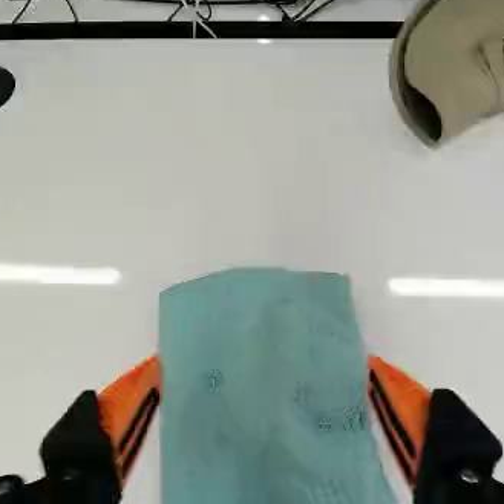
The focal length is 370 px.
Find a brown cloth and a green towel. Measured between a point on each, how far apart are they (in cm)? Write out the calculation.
Brown cloth: at (492, 42), depth ≈ 41.8 cm
Green towel: at (278, 494), depth ≈ 25.3 cm
Gap in the image plane ≈ 50.4 cm
Depth gap = 41.8 - 25.3 = 16.5 cm
Straight-line distance = sqrt(gap in the image plane^2 + depth gap^2) = sqrt(50.4^2 + 16.5^2) = 53.0 cm
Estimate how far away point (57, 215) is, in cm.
38.0
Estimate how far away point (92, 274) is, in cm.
35.4
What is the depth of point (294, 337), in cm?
30.2
